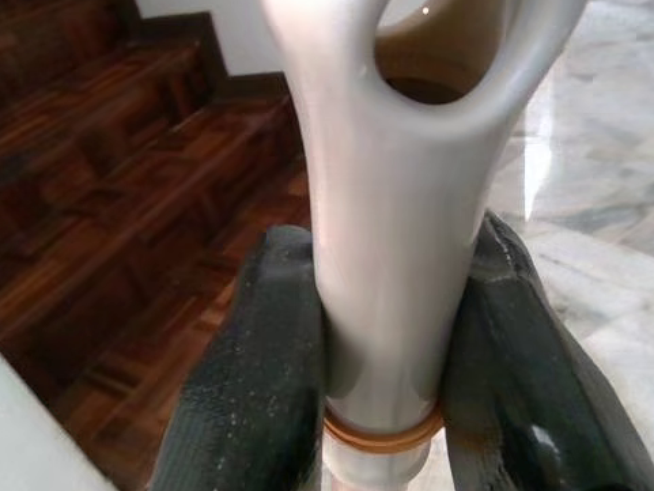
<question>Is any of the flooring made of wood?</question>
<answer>Yes, the dark reddish-brown part.</answer>
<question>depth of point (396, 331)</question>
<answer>Roughly 3.0 in.</answer>
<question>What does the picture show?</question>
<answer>Two black gripper fingers hold a glossy white tubular handle with an opening near its top, with wooden steps on the left and a pale marble-like floor on the right.</answer>
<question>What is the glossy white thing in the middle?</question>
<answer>A plastic handle, perhaps a broom's.</answer>
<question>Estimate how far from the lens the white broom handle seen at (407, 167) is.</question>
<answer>It's roughly 2.2 in from the lens.</answer>
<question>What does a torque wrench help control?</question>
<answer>How tightly a bolt is turned.</answer>
